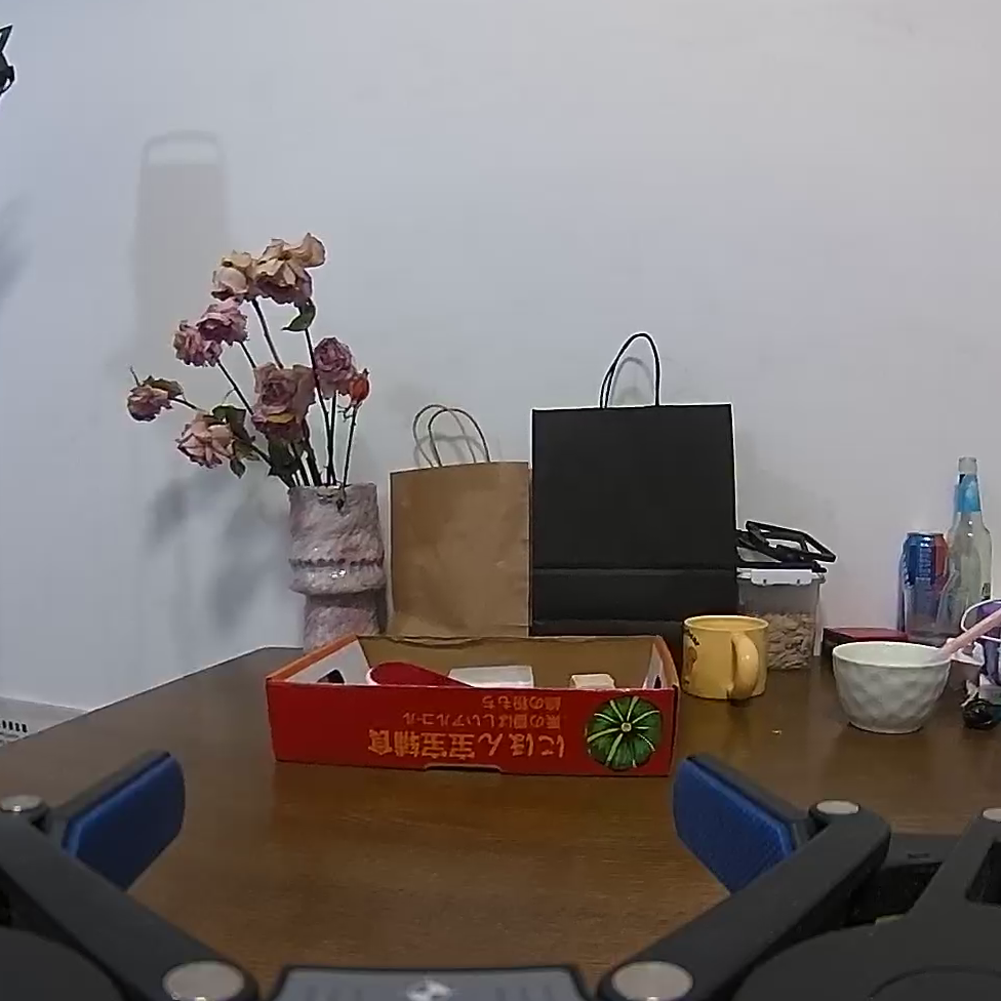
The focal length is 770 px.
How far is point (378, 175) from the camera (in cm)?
107.4
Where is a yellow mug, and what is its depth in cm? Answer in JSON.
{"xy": [723, 665], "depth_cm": 75.6}
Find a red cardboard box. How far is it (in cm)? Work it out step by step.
Position in the image: (324, 720)
Endpoints: (268, 706), (676, 706)
Size in pixels = 676 - 268 = 408 px
Real size ≈ 32.6 cm
Depth = focal length × real size / size in pixels = 770 × 32.6 / 408 = 61.5 cm
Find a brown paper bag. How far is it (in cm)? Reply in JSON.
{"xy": [461, 563], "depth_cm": 102.4}
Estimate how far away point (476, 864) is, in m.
0.436
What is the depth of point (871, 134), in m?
0.839
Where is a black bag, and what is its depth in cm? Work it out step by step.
Position in the image: (632, 489)
Endpoints: (531, 494), (734, 494)
Size in pixels = 734 - 531 = 203 px
Real size ≈ 25.3 cm
Depth = focal length × real size / size in pixels = 770 × 25.3 / 203 = 96.0 cm
